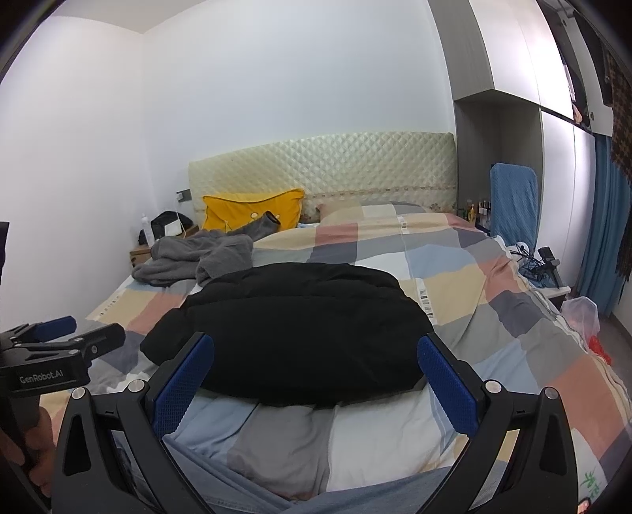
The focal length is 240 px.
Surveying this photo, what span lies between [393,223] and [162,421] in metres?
1.119

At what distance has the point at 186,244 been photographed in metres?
1.026

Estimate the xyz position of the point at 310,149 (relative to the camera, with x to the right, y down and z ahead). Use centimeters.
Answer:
(-1.7, -67.4, 133.4)

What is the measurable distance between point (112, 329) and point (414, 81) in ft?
5.740

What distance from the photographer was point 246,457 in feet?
0.904

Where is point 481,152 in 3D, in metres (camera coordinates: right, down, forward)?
(1.098, -0.722, 1.181)

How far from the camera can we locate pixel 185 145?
1.453 metres

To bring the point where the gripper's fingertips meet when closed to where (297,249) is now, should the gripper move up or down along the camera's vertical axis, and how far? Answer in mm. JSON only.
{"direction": "up", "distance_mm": 95}

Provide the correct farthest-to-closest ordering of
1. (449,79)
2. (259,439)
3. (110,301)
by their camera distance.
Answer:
1. (449,79)
2. (110,301)
3. (259,439)

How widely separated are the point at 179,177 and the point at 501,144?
2.332 meters

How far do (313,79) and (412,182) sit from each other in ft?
2.956

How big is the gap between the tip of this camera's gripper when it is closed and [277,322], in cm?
27.0

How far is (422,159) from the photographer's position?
4.123 ft

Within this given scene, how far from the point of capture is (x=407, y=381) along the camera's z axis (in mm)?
330

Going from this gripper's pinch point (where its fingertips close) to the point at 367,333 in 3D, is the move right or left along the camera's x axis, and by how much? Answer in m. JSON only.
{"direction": "right", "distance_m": 0.086}

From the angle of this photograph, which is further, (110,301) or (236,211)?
(236,211)

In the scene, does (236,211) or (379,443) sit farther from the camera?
(236,211)

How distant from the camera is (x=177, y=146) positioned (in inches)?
57.47

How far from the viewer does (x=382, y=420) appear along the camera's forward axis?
324 mm

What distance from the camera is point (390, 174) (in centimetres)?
132.1

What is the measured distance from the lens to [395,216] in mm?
1121

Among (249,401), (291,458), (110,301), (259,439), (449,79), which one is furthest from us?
(449,79)

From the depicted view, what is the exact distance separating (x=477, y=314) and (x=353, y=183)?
1072mm

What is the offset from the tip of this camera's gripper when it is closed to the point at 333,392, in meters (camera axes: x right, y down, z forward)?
(0.031, 0.163, 0.208)

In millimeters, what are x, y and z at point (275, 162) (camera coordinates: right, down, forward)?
(-231, -610, 1377)

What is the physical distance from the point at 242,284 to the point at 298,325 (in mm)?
179
